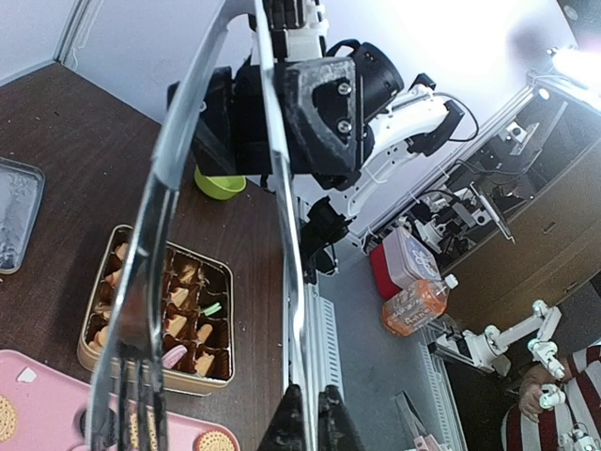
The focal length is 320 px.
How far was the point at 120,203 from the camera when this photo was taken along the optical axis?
448 millimetres

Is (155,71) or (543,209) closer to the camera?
(155,71)

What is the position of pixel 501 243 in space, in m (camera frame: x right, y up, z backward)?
(1.787, -0.078, -2.565)

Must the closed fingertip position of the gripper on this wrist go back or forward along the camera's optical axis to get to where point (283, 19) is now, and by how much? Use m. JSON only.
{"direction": "forward", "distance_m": 0.070}

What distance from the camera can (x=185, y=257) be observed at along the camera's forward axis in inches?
16.49

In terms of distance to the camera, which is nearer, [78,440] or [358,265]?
[78,440]

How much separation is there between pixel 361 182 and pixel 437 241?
1.014 meters

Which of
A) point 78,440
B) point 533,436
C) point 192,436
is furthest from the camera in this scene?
point 533,436

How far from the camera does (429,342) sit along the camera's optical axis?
0.840 meters

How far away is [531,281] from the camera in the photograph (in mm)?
2207

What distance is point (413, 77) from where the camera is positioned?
67.5 centimetres

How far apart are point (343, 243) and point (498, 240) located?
242.4cm

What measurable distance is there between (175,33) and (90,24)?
244mm

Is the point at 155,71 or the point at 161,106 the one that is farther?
the point at 161,106

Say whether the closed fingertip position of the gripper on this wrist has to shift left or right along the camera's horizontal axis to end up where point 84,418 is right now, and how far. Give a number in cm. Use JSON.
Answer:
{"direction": "left", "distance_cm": 22.8}

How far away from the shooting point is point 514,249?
2.439 metres

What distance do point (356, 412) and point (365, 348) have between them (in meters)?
0.164

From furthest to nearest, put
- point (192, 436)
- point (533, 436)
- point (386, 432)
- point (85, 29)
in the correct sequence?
point (533, 436) > point (85, 29) > point (386, 432) > point (192, 436)

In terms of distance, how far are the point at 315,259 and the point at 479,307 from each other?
245.5cm

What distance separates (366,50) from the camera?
231mm

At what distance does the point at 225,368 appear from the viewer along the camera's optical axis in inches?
13.76

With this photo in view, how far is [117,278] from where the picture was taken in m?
0.321

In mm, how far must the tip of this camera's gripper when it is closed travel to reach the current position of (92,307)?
297

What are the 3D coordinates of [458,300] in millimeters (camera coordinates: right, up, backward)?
(1431, -619, -2759)

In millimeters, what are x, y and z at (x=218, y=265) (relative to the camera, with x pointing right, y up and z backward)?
(-132, -44, -446)

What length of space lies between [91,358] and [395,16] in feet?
2.679

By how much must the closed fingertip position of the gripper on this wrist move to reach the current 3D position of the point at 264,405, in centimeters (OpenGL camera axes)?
(-6.4, -18.6, -30.6)
